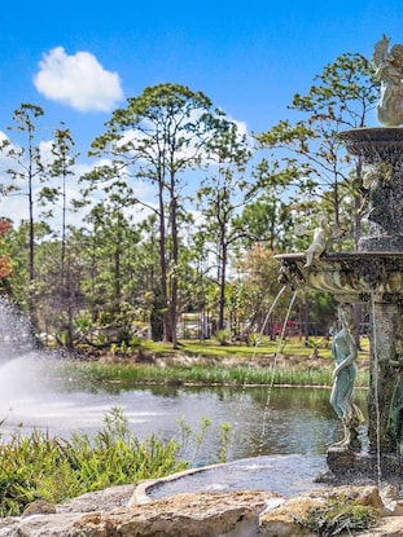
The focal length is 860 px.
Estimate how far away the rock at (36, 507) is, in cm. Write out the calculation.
Edges: (22, 513), (55, 509)
True size ≈ 28.8 cm
Apparent size = √((55 − 22)² + (513 − 509)²) = 33 px
Distance = focal length × true size ÷ apparent size = 860 × 28.8 ÷ 33 = 750.5 cm
